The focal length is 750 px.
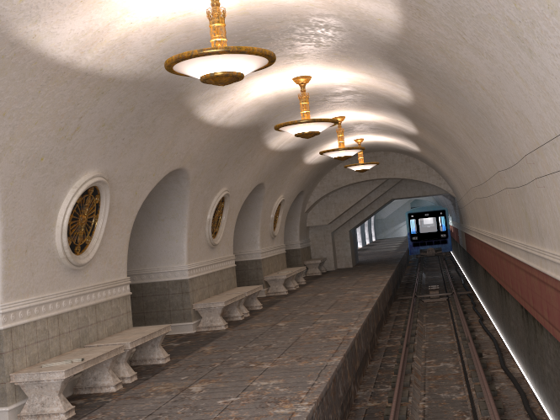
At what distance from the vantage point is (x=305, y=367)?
9242 mm

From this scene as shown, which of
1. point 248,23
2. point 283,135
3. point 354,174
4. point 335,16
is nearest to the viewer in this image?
point 335,16

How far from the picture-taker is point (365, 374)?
44.0 ft

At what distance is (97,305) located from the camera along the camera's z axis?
10026 millimetres

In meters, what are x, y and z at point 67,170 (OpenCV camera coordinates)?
(-2.44, -0.46, 8.72)

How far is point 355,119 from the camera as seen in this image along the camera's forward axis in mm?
16694

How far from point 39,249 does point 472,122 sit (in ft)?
17.6

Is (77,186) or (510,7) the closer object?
(510,7)

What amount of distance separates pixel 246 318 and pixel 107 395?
635cm

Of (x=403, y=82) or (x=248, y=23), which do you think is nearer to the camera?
(x=248, y=23)

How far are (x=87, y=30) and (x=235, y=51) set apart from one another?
5.10 feet

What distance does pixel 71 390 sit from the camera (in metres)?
9.15

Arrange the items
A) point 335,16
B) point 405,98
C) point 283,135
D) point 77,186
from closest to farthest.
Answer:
1. point 335,16
2. point 77,186
3. point 405,98
4. point 283,135

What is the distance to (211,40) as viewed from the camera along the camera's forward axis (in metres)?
6.71

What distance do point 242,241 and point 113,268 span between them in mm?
9220

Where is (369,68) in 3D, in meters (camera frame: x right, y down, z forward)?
(1.24, -1.97, 10.27)

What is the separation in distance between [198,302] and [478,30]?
9.65 metres

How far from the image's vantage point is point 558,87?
4.55 metres

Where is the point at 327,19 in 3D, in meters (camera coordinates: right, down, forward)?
(0.51, -2.04, 7.91)

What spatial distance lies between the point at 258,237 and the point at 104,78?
11885 millimetres

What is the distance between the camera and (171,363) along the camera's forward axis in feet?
34.9

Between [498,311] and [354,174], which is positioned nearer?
[498,311]

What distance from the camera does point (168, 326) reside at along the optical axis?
10.8 meters
